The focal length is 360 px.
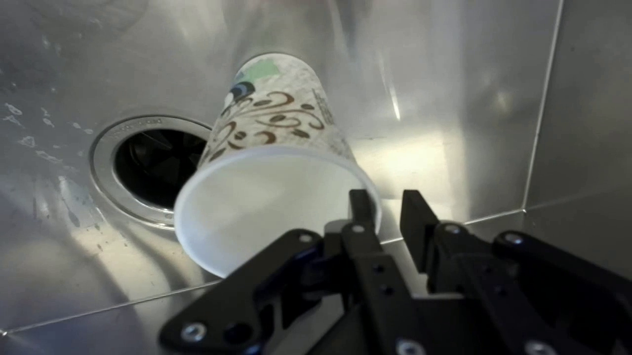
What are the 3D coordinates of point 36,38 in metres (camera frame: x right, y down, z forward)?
(-0.158, -0.078, 0.203)

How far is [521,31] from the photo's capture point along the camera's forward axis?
224 mm

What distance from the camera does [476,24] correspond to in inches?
8.62

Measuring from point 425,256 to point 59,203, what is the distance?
0.289 meters

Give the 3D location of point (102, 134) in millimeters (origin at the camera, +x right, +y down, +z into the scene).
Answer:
(-149, -30, 251)

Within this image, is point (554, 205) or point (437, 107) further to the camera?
point (554, 205)

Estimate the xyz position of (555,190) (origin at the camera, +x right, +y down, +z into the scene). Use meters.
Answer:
(0.184, 0.009, 0.282)

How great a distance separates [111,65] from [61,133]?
0.069 m

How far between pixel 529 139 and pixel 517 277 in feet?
0.676

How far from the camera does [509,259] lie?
0.114 metres

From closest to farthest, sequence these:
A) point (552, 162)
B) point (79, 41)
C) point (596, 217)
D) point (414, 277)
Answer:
point (79, 41)
point (596, 217)
point (552, 162)
point (414, 277)

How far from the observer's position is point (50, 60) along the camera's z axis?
21.2cm

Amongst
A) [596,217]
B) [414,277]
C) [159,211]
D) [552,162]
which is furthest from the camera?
[414,277]

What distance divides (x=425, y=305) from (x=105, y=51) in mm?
220

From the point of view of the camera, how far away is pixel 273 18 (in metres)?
0.208

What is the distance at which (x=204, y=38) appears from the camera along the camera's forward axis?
212mm

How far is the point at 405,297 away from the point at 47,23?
23.2cm

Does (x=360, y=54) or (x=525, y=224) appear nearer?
(x=360, y=54)

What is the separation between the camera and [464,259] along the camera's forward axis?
0.337 feet

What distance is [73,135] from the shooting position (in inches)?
9.76

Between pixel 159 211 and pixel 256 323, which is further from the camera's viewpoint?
pixel 159 211

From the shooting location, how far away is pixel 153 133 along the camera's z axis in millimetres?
277

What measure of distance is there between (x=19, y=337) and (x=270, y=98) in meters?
0.441
